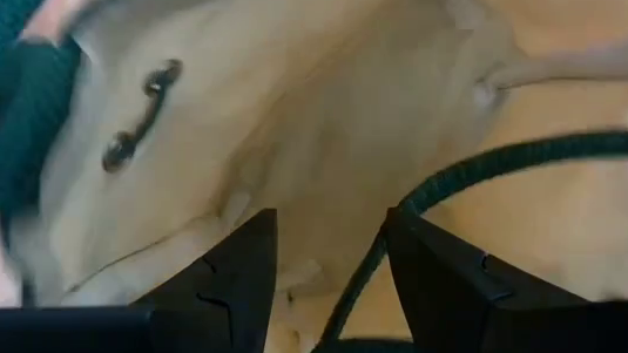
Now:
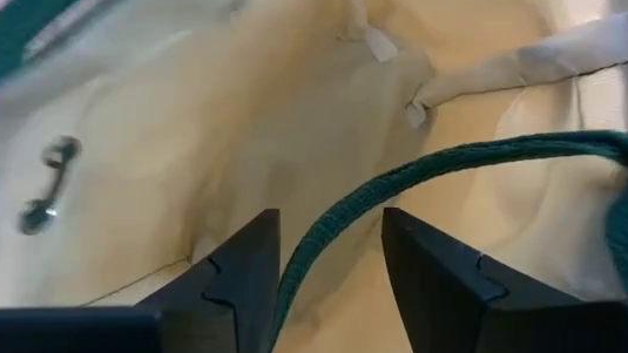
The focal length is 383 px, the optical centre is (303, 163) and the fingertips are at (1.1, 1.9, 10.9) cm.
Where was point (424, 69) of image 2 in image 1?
[506, 46]
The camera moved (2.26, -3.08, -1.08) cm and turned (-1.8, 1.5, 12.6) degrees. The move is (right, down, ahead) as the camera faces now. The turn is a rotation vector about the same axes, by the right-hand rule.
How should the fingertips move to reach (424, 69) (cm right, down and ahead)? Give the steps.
Match in image 1: (506, 46)
Lens distortion: small
Corrected for the turn = (506, 46) rotated by (1.8, -1.5, -12.6) degrees = (464, -6)
Parallax in y = -6 - 69 = -75 px
Pixels from centre = -6 - 163 = -169 px
Depth = (focal length × move down - pixels from centre × move ahead) / parallax = (383 × (-3.08) - (-169) × (-1.08)) / (-75) = (-1179.64 - 182.52) / (-75) = -1362.16 / (-75) = 18.2 cm
Right of the camera = (x - centre x) × depth / focal length = (424 - 303) × 18.2 / 383 = 5.7 cm
Down from the camera = (y - centre y) × depth / focal length = (69 - 163) × 18.2 / 383 = -4.5 cm
Offset = (right, down, depth) - fingertips = (5.7, -4.5, 18.2) - (1.1, 1.9, 10.9) = (4.6, -6.4, 7.3) cm
Between the fingers? no
